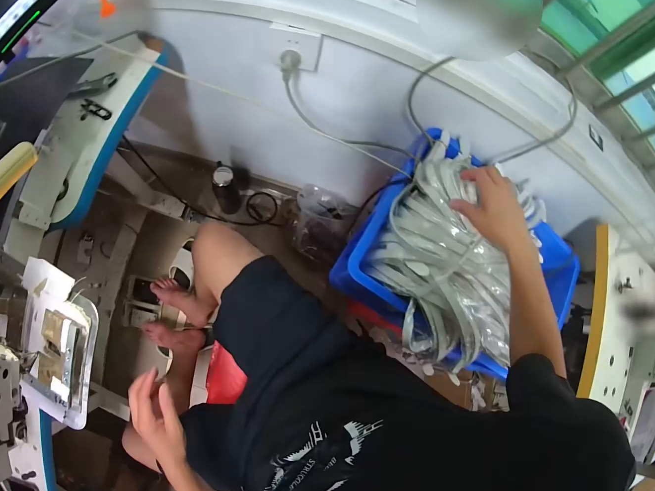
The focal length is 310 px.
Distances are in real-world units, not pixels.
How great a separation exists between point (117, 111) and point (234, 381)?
0.57 meters

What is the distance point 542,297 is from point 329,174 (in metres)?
0.76

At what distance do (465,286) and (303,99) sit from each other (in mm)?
487

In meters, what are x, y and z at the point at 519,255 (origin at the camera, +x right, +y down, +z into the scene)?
(0.258, 0.011, 0.357)

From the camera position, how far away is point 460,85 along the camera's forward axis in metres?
0.43

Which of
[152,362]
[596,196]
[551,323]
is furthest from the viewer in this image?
[152,362]

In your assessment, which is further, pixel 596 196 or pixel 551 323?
pixel 596 196

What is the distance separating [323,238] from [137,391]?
823mm

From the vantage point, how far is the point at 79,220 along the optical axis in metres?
0.40

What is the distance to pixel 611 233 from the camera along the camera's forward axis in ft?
1.73

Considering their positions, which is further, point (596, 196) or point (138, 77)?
point (596, 196)

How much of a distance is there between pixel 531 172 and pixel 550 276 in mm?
393

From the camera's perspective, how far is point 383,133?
2.021 feet

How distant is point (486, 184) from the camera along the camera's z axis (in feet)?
1.41

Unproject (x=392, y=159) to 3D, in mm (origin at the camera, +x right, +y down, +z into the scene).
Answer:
(162, -219, 748)

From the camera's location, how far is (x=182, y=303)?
0.93 metres

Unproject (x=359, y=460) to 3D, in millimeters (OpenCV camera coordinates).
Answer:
(30, 210, 248)

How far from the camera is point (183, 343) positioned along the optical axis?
0.89 m

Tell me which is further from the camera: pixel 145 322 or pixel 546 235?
pixel 145 322

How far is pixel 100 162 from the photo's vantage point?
0.41 m

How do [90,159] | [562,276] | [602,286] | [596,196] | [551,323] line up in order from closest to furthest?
1. [551,323]
2. [90,159]
3. [602,286]
4. [562,276]
5. [596,196]

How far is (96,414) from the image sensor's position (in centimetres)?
74.9

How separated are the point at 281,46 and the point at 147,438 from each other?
63.8 centimetres
